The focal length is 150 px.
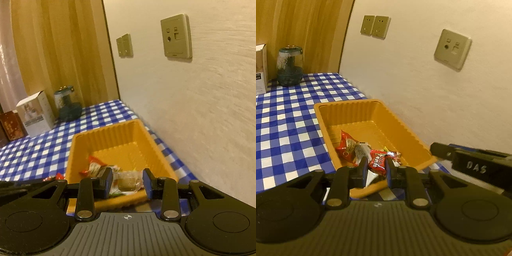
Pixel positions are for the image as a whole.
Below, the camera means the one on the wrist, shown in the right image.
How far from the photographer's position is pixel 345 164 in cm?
31.1

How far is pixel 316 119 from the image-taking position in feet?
1.32

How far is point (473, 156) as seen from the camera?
108 mm

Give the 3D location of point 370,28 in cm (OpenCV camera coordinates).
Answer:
(-4.7, -38.8, 48.2)

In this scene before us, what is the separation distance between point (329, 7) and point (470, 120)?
0.72 m

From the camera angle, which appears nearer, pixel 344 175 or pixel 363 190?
pixel 344 175

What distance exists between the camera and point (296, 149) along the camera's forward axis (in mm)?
300

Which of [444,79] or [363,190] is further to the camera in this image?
[444,79]

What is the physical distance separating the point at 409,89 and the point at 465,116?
19.0 centimetres

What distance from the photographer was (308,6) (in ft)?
1.35

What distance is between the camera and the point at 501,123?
250 millimetres

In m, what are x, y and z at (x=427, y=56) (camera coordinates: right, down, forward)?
(0.121, -0.194, 0.353)

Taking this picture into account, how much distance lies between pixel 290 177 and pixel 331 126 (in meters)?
0.19

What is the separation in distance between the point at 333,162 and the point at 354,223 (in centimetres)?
20.3

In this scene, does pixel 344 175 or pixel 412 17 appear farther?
pixel 412 17

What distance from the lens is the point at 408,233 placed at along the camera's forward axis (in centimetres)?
4.3

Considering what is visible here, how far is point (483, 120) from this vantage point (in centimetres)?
28.2

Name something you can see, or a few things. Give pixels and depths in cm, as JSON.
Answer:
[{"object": "crinkly red snack packet", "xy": [378, 161], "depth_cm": 14.7}, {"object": "ribbed orange plastic tray", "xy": [373, 116], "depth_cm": 46.3}, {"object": "blue-and-white checked tablecloth", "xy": [273, 126], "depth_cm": 32.8}]
